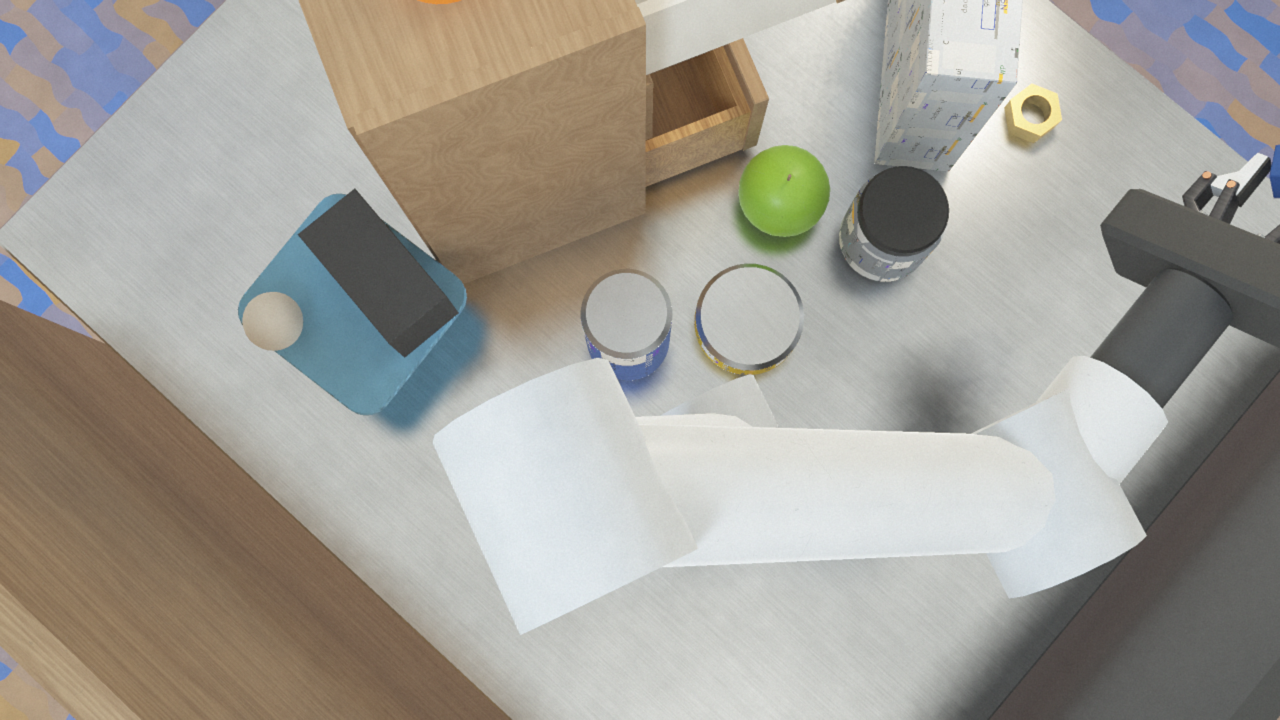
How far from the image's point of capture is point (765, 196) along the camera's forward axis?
1063 mm

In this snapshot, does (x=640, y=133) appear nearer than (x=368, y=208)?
Yes

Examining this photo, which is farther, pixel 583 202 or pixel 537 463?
pixel 583 202

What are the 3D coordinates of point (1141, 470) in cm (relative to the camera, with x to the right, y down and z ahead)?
(39.6, 8.7, 109.2)

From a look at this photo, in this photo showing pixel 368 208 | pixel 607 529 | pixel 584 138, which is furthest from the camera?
pixel 368 208

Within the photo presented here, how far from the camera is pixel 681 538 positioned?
535 mm

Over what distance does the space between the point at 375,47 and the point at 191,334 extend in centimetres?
46.1

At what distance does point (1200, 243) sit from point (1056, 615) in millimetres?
432

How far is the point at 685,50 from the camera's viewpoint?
2.785 feet

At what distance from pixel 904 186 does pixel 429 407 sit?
0.407 m

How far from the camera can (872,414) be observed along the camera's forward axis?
1099 mm

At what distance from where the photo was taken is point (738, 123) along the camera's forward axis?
1.046 meters

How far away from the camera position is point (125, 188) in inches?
44.43

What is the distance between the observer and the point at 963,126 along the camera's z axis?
1.018 meters

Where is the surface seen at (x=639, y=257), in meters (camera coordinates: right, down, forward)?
(0.000, -0.083, 1.119)

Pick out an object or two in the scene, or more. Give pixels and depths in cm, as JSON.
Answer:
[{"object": "can", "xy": [748, 319], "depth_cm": 107.5}, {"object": "jar", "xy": [894, 223], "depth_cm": 102.4}]

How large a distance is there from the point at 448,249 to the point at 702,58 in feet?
0.857

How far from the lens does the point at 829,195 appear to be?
3.561 ft
